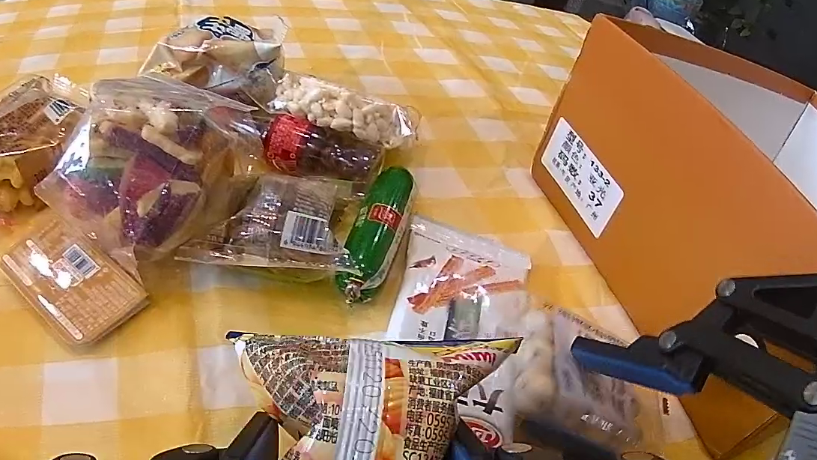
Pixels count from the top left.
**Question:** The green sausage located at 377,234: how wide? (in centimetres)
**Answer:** 2.3 centimetres

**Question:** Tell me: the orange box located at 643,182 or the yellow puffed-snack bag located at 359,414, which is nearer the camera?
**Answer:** the yellow puffed-snack bag

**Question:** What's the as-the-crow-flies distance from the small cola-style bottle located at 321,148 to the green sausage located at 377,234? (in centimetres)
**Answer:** 6.2 centimetres

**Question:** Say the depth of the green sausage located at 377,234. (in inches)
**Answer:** 9.5 inches

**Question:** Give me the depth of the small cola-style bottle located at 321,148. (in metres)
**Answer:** 0.272 metres

